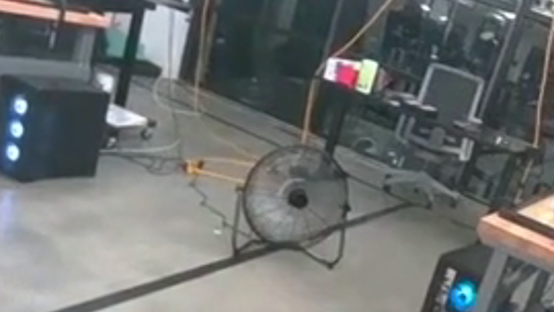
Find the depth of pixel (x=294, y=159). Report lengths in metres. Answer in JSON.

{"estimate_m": 3.49}

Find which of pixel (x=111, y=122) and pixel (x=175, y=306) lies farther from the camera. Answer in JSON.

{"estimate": "pixel (x=111, y=122)"}

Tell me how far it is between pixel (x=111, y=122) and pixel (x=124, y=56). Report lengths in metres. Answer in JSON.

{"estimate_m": 0.65}

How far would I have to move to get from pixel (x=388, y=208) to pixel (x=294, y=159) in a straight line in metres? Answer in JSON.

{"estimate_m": 1.62}

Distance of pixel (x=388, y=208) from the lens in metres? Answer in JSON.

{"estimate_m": 4.89}

